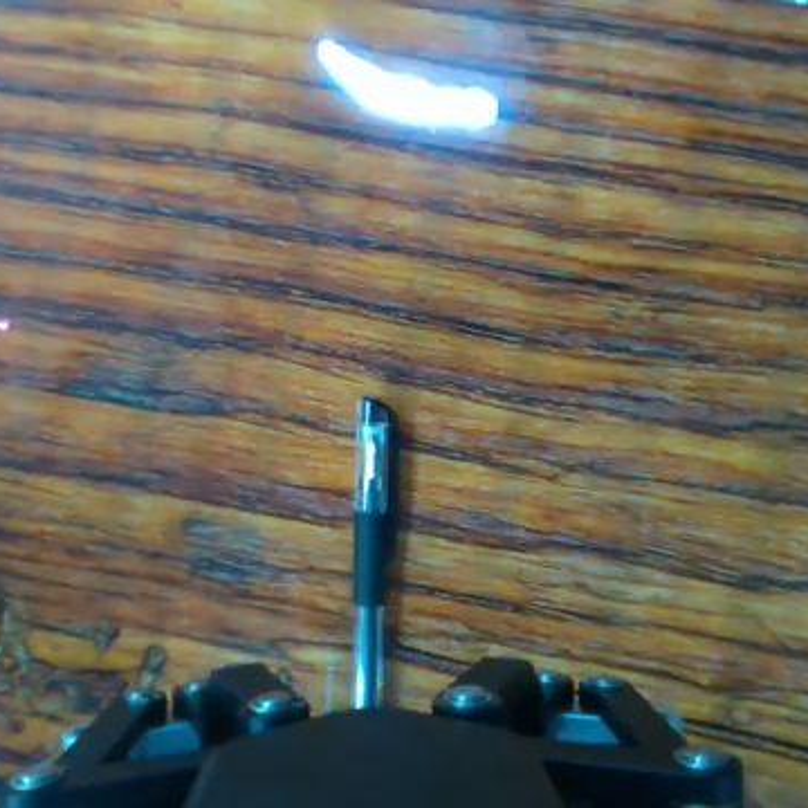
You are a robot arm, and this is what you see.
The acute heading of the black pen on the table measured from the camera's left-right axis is 90 deg.
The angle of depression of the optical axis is 87 deg.
